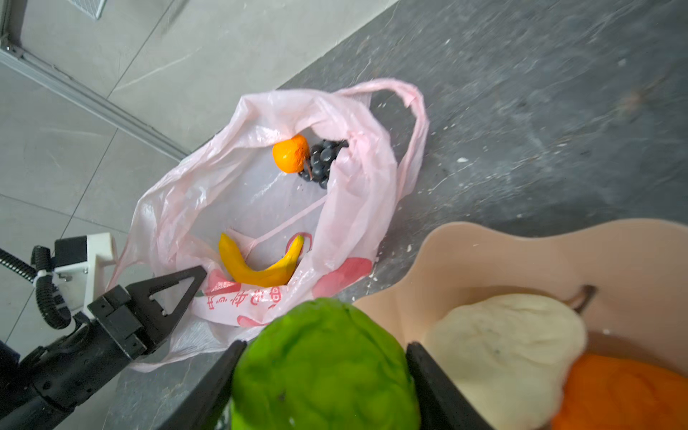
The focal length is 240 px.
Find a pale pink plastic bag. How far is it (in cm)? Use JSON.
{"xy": [228, 191], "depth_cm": 41.1}
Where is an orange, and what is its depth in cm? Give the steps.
Pixel: (290, 151)
Edge pixels: (286, 140), (299, 171)
Size in pixels = √((299 − 286)² + (171 − 140)²) = 34 px
Physical size ≈ 4.4 cm
Distance from the camera = focal length × physical size ÷ size in pixels = 240 × 4.4 ÷ 34 = 31.1 cm
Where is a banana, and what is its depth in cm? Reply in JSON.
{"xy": [276, 275], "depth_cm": 32.1}
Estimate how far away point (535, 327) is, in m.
0.14
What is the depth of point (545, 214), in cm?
19.5
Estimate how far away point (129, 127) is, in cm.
69.0
